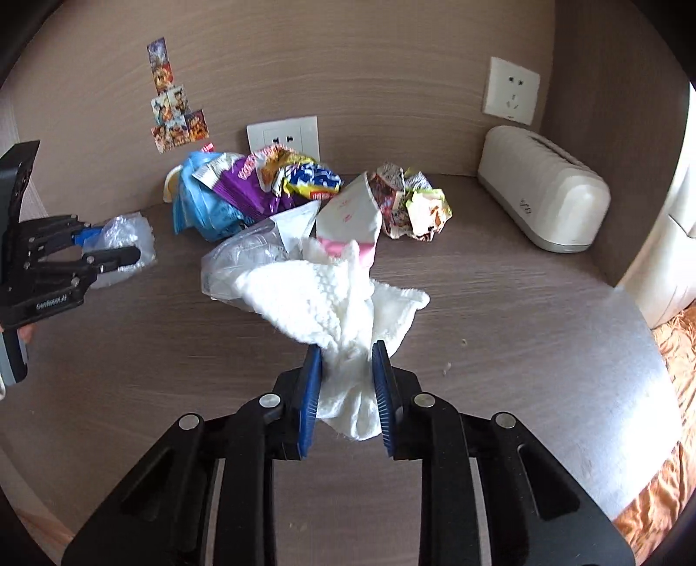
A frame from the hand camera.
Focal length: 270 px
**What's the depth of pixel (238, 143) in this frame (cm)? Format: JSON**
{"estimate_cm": 28.1}

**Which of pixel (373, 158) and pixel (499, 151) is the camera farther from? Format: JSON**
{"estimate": "pixel (373, 158)"}

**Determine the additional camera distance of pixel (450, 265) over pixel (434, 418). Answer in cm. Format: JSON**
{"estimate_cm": 15.0}

